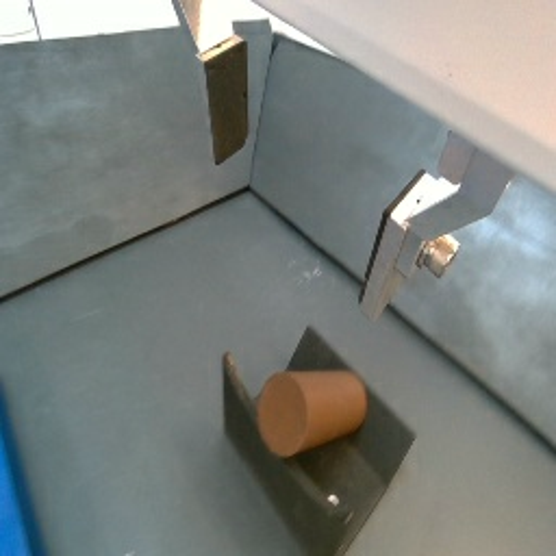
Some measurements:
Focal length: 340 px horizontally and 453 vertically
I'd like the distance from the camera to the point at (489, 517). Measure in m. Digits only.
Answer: 0.272
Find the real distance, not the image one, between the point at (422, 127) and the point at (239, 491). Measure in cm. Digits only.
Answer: 38.8
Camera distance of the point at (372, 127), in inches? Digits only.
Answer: 18.4
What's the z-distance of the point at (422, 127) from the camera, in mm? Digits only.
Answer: 434
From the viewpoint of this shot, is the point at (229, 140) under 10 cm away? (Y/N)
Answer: N.
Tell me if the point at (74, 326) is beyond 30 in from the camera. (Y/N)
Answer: N.
